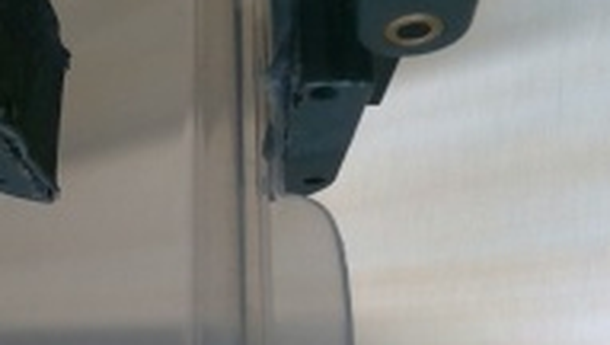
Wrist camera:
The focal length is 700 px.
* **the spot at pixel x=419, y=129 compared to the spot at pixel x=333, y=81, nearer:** The spot at pixel x=333, y=81
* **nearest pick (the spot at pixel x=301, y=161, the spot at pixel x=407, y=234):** The spot at pixel x=301, y=161
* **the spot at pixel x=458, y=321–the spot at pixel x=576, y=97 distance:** 8.5 centimetres
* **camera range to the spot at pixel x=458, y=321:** 23.0 centimetres
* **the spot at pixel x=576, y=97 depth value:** 18.1 centimetres
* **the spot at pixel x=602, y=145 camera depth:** 18.5 centimetres
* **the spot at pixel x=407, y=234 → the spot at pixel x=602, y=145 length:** 6.0 centimetres
